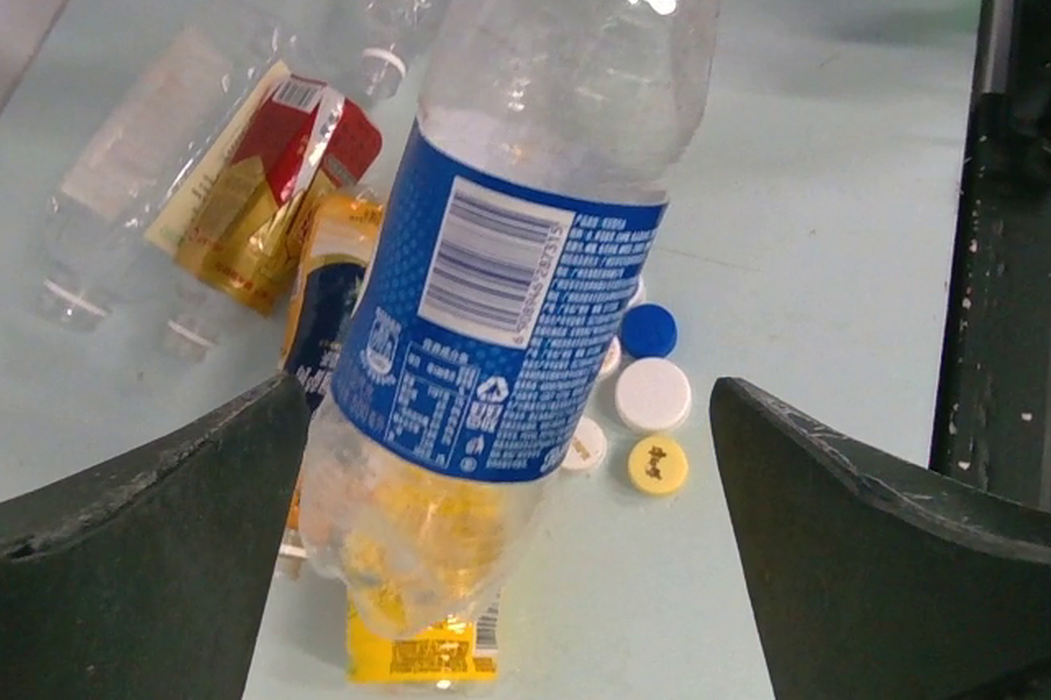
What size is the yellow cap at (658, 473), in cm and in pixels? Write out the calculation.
True size ~ 2.9 cm
Edges: (658, 435), (658, 494)
Size in the image = 494 - 435 = 59 px
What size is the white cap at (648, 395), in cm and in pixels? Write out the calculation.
True size ~ 3.9 cm
Edges: (615, 395), (691, 395)
Size in the image = 691 - 615 = 76 px
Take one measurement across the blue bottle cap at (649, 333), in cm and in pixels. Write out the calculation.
True size ~ 2.9 cm
Edges: (649, 304), (649, 356)
Size in the image = 356 - 304 = 52 px
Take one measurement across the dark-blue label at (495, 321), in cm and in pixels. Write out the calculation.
True size ~ 5.6 cm
Edges: (367, 281), (602, 355)
Size in the image = sqrt((602 - 367)**2 + (355 - 281)**2) = 246 px
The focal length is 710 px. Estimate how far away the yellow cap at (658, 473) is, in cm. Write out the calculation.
Distance = focal length * true size / size in the image = 710 * 2.9 / 59 = 34.9 cm
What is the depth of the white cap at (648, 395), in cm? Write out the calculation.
Distance = focal length * true size / size in the image = 710 * 3.9 / 76 = 36.4 cm
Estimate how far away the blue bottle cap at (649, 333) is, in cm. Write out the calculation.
Distance = focal length * true size / size in the image = 710 * 2.9 / 52 = 39.6 cm
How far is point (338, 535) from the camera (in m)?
0.179
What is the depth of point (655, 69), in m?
0.124
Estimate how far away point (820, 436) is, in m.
0.105
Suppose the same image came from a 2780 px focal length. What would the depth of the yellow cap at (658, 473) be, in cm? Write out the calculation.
Distance = focal length * true size / size in the image = 2780 * 2.9 / 59 = 136.6 cm
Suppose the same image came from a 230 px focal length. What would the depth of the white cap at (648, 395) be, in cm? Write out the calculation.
Distance = focal length * true size / size in the image = 230 * 3.9 / 76 = 11.8 cm
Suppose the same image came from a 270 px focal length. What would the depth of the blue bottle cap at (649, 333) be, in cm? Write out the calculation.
Distance = focal length * true size / size in the image = 270 * 2.9 / 52 = 15.1 cm
